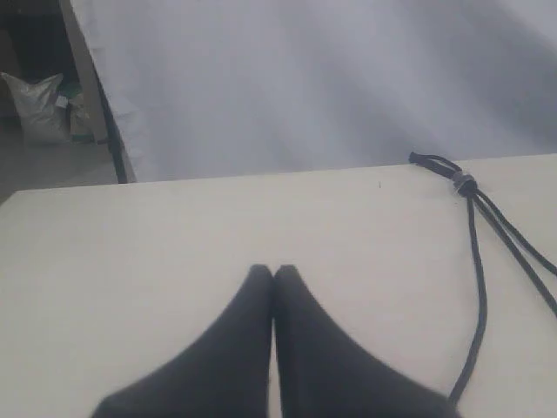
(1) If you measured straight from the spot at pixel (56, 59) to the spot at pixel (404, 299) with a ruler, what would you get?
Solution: Estimated: 3.678 meters.
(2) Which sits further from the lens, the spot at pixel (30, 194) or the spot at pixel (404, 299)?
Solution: Probably the spot at pixel (30, 194).
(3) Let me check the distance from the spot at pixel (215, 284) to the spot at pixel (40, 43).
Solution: Roughly 3.606 meters.
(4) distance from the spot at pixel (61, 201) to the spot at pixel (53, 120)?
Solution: Somewhere around 3.083 meters.
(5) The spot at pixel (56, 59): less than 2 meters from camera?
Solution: no
